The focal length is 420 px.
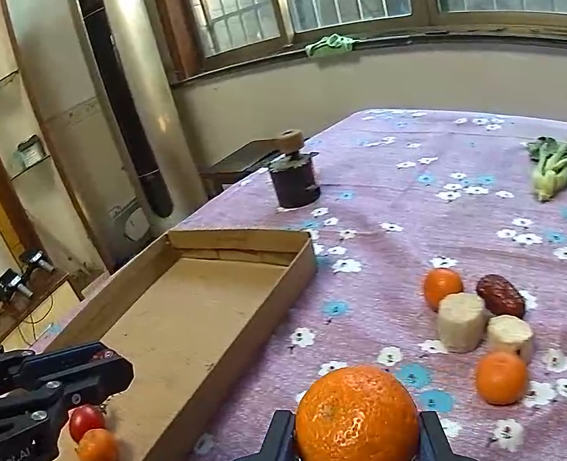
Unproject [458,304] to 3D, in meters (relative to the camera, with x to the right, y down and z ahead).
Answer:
(0.118, 0.048, 0.262)

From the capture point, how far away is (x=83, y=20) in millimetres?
1652

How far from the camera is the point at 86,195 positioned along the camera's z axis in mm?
2129

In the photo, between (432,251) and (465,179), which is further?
(465,179)

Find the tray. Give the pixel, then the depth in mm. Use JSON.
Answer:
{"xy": [180, 323], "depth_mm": 382}

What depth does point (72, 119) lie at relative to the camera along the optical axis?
6.622ft

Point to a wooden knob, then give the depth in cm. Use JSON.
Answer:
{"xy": [290, 140], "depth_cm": 51.7}

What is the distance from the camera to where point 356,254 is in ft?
1.317

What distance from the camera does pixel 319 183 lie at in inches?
22.59

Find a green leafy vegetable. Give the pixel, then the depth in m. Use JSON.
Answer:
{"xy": [553, 166], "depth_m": 0.417}

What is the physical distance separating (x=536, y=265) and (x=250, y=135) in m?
1.834

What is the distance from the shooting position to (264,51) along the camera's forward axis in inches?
73.61

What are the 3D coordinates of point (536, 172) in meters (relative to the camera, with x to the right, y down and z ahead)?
(0.290, -0.081, 0.424)

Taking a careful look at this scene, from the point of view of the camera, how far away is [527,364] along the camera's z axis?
0.231 metres

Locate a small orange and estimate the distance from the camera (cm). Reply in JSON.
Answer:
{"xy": [99, 450], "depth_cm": 24.3}

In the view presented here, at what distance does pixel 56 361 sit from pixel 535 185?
48.0 cm

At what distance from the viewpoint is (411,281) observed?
0.335m

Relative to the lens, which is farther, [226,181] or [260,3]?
[260,3]

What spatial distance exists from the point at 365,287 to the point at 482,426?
17.0cm

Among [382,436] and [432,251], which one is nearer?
[382,436]

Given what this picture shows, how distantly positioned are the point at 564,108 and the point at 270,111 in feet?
4.069
